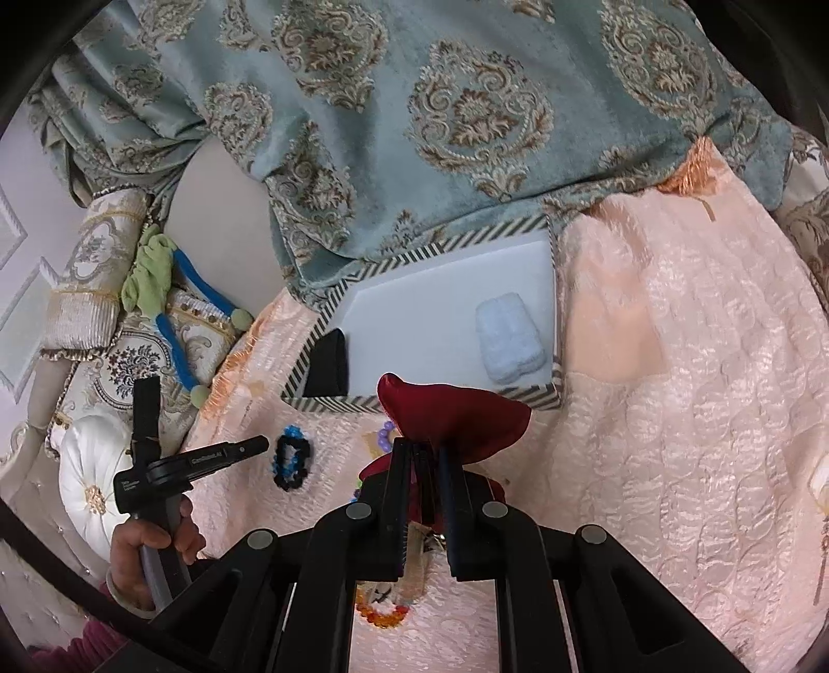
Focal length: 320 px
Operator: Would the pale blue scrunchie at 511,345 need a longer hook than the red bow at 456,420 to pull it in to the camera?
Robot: Yes
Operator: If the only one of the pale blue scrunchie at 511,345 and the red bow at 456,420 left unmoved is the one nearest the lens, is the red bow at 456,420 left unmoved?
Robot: Yes
